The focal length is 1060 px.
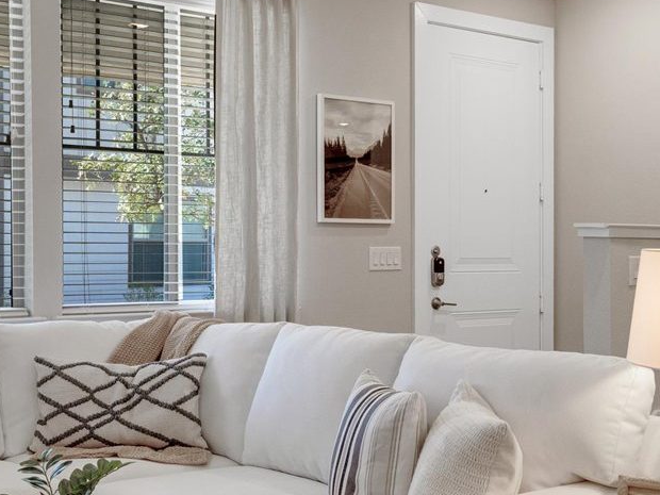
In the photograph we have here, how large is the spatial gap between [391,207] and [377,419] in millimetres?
2913

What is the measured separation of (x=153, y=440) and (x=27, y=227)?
1267 millimetres

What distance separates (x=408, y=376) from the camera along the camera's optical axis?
305cm

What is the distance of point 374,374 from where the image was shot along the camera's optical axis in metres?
3.16

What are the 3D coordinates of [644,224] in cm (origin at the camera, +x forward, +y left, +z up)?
(550, -161, 11)

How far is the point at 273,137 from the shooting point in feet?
16.5

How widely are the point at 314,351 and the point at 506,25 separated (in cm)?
337

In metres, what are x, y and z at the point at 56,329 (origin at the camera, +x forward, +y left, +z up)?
(3.89, 1.02, -0.31)

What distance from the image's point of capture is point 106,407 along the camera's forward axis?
3654 millimetres

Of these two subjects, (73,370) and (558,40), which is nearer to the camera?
(73,370)

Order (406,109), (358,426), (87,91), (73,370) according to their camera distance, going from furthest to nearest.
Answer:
(406,109) > (87,91) > (73,370) > (358,426)

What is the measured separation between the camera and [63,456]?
3552 millimetres

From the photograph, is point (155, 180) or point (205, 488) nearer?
point (205, 488)

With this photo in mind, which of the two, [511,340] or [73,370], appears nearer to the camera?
[73,370]

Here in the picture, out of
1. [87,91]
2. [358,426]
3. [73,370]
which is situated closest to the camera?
[358,426]

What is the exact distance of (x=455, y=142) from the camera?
5899mm

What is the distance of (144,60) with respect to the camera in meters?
4.79

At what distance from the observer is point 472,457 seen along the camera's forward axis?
2.44 m

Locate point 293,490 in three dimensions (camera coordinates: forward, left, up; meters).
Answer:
(3.15, 0.11, -0.73)

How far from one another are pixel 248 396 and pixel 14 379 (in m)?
0.84

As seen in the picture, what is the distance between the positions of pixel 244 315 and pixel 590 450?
2531 mm

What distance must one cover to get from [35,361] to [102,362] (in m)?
0.24

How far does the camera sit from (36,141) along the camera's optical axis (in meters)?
4.40
